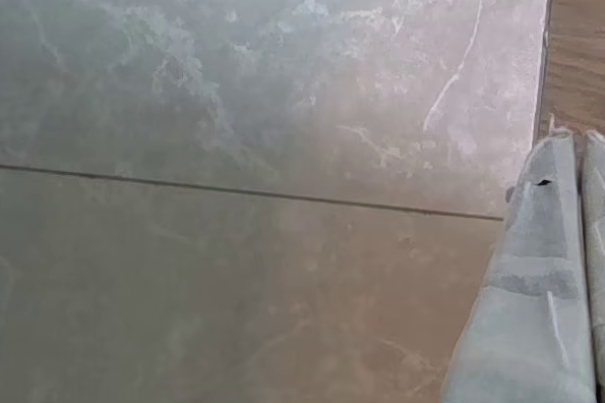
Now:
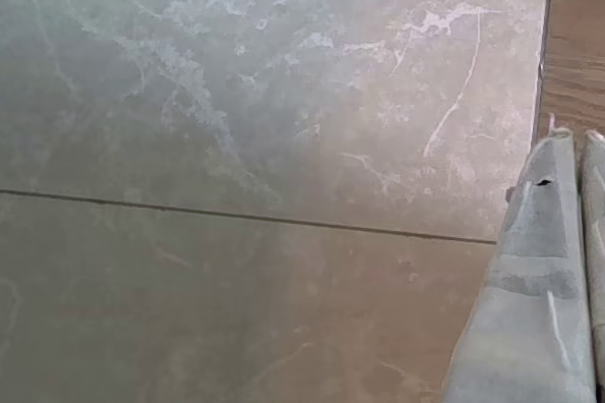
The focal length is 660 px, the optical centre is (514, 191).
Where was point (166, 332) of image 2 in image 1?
[162, 309]
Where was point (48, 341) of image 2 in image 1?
[43, 318]
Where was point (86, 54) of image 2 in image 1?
[72, 22]
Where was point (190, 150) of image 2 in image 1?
[182, 122]
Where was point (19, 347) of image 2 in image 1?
[15, 324]
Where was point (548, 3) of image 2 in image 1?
out of view
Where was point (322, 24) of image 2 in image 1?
out of view
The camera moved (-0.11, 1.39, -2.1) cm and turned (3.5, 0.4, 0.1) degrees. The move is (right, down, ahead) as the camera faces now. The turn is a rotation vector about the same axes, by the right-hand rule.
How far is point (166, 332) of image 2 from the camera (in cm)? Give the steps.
In image 1: (162, 309)
Lens distortion: small
Without the rotation = (162, 309) rotated by (-3.5, -0.4, -0.1) degrees = (152, 352)
Parallax in y = 352 - 332 = 20 px
Pixels from centre = 352 - 191 = 161 px
Depth = (focal length * move down - pixels from centre * move ahead) / parallax = (660 * 1.39 - 161 * (-2.1)) / 20 = (917.4 - (-338.1)) / 20 = 1255.5 / 20 = 62.8 cm
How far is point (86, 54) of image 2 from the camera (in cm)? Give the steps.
In image 1: (72, 22)
Lens distortion: small
Without the rotation = (72, 22) rotated by (-3.5, -0.4, -0.1) degrees = (71, 64)
Parallax in x = 71 - 86 = -15 px
Pixels from centre = 71 - 514 = -443 px
Depth = (focal length * move right - pixels from centre * move ahead) / parallax = (660 * (-0.11) - (-443) * (-2.1)) / (-15) = (-72.6 - 930.3) / (-15) = -1002.9 / (-15) = 66.9 cm
